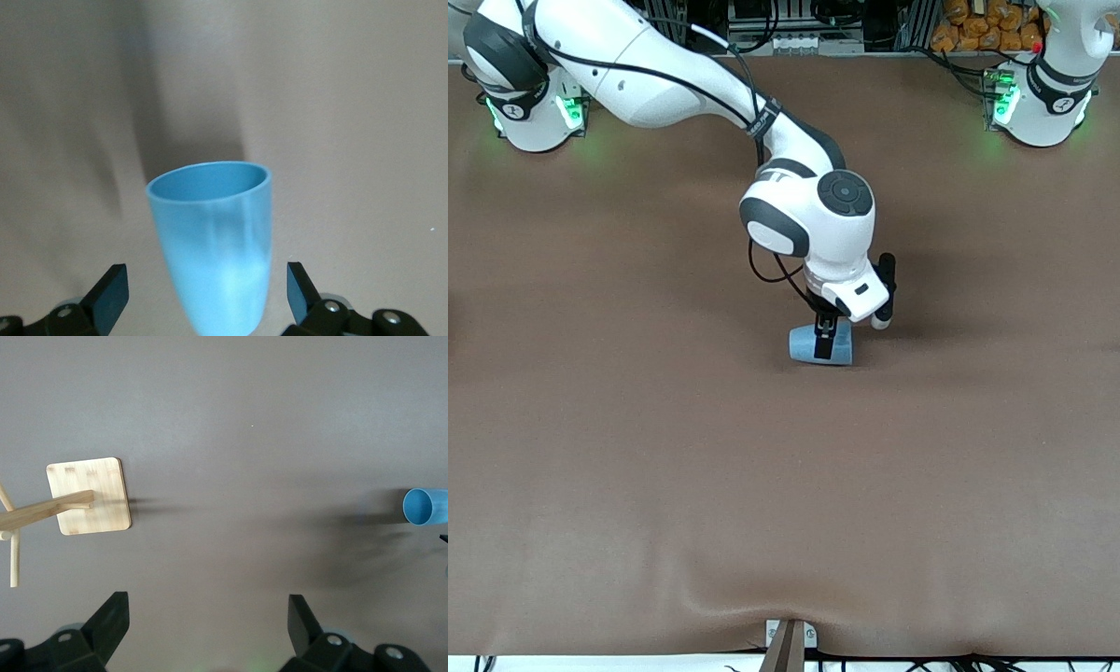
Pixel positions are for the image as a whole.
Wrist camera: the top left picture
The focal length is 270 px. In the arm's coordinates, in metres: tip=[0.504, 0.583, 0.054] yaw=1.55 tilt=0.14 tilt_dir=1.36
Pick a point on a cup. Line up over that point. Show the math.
Cup: pixel (214, 238)
Spot straight below the gripper: (207, 267)
Offset right in the image ≈ 0.002 m
Offset up in the image ≈ 0.027 m
Image right, in the arm's axes = (cos(yaw), sin(yaw)) = (cos(1.55), sin(1.55)) = (0.021, 1.000)
Image up, in the arm's axes = (-sin(yaw), cos(yaw)) = (-1.000, 0.021)
Move = offset right × image right + offset up × image up = 0.002 × (0.021, 1.000) + 0.027 × (-1.000, 0.021) = (-0.027, 0.003) m
New position = tip + move = (0.504, 0.583) + (-0.027, 0.003) = (0.477, 0.586) m
Length of the move = √((-0.027)² + 0.003²) = 0.027 m
Lined up before the move (within 0.02 m)? 0.027 ≥ 0.02, so no
